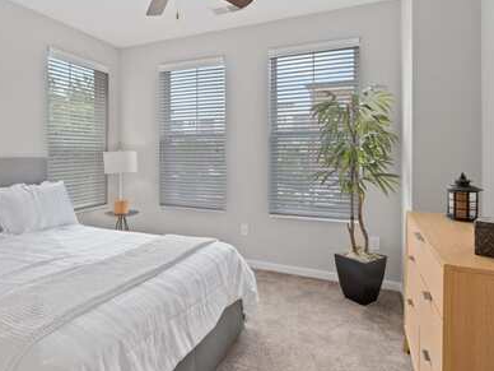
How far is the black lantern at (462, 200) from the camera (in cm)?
183.5
